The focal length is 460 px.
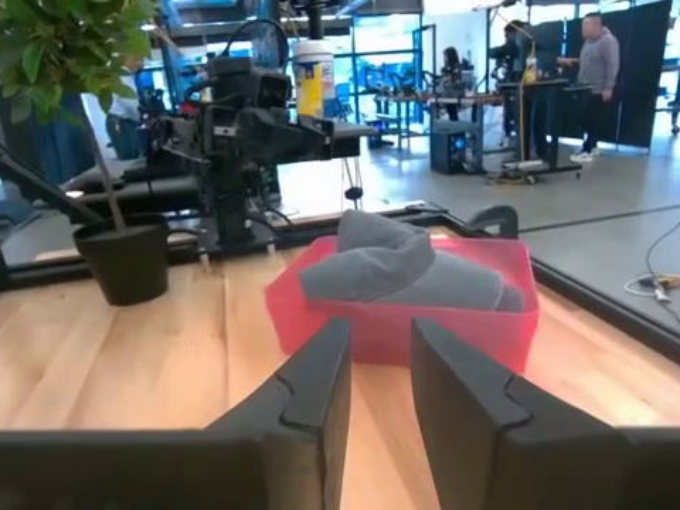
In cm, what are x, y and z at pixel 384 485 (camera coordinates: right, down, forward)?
(3.0, 15.4, 30.4)

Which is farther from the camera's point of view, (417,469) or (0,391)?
(0,391)

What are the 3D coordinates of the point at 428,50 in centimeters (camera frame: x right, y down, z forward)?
(93.2, -214.9, 480.7)

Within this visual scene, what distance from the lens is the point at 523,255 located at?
1.648 ft

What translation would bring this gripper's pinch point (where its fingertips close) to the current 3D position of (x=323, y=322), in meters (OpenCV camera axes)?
(-0.026, 0.045, 0.331)

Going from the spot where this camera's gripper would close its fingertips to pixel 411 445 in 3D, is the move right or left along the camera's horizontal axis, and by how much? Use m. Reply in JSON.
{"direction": "right", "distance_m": 0.042}

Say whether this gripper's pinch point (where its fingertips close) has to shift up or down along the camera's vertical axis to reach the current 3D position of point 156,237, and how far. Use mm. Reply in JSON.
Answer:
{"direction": "up", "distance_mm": 43}

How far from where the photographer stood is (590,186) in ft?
13.26

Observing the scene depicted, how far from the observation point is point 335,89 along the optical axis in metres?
1.28

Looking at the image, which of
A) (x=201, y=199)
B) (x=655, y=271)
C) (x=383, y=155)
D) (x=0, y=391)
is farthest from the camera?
(x=383, y=155)

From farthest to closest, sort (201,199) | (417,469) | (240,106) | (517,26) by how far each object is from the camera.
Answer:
(517,26)
(201,199)
(240,106)
(417,469)

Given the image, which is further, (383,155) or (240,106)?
(383,155)

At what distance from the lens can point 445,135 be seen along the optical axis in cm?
465.7

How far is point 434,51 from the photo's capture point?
4744mm

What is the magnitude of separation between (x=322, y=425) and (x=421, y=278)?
387 mm

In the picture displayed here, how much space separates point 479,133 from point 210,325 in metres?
4.50

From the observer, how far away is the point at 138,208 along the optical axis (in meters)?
1.05

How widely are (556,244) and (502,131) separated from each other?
7.379ft

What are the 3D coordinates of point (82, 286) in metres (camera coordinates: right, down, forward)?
(-0.386, 0.048, 0.684)

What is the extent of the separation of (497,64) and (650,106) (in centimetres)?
142.0

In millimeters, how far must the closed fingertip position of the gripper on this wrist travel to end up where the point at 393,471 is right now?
244

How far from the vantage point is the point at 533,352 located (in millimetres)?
439

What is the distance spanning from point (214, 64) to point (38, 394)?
44.0 centimetres

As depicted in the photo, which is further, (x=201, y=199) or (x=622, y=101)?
(x=622, y=101)

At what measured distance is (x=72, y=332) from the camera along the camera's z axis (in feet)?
1.80

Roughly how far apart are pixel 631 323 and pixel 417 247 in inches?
8.96

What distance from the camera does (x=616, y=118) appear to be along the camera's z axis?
428.7cm
